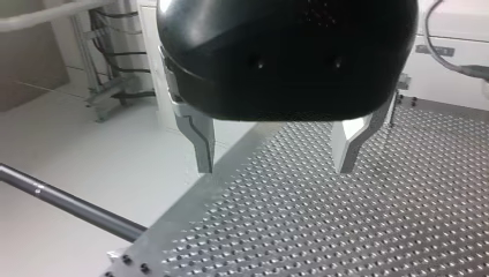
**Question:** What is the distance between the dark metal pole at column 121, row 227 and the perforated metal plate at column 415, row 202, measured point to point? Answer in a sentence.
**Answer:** The perforated metal plate at column 415, row 202 lies at a distance from the dark metal pole at column 121, row 227 of about 45.6 centimetres.

